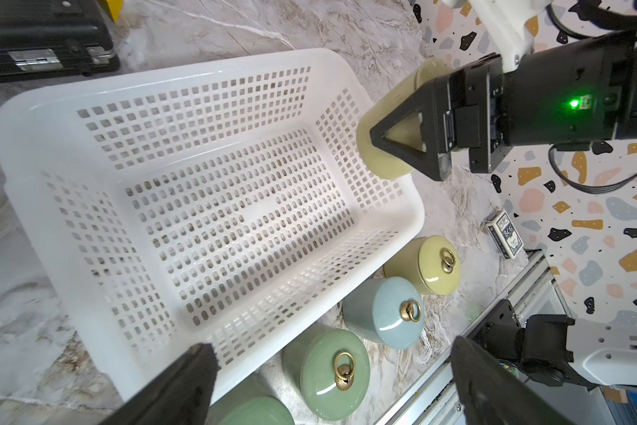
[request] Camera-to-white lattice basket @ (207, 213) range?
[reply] Around 312 millimetres.
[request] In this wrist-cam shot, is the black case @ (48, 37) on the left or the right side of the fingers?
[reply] Left.
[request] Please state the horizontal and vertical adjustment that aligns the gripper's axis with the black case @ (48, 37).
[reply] Left by 280 millimetres / up by 123 millimetres.
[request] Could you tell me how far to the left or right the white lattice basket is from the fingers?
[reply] Left by 161 millimetres.
